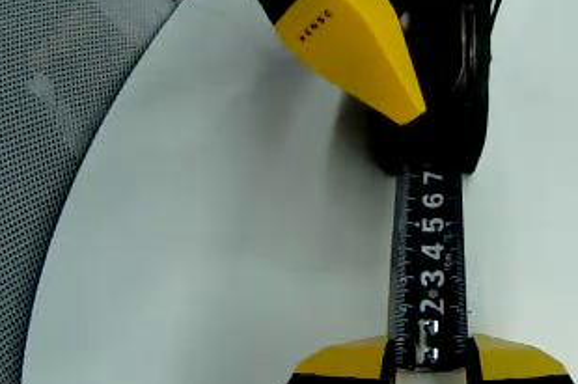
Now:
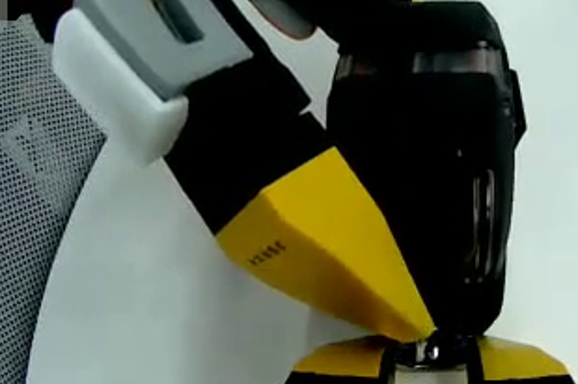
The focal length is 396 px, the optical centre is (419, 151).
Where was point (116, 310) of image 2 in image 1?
[148, 192]
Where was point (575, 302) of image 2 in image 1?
[554, 167]
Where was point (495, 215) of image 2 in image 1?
[482, 50]
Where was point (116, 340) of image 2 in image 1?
[146, 217]
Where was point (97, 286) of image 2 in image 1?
[131, 175]
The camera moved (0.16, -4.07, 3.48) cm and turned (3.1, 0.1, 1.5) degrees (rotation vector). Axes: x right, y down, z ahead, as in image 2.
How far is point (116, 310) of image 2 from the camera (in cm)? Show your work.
Same point in image 1: (148, 192)
Lens distortion: too large to triangulate
Depth ≈ 13.5 cm
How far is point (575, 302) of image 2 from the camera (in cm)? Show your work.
Same point in image 1: (554, 167)
Lens distortion: too large to triangulate
Depth ≈ 12.8 cm
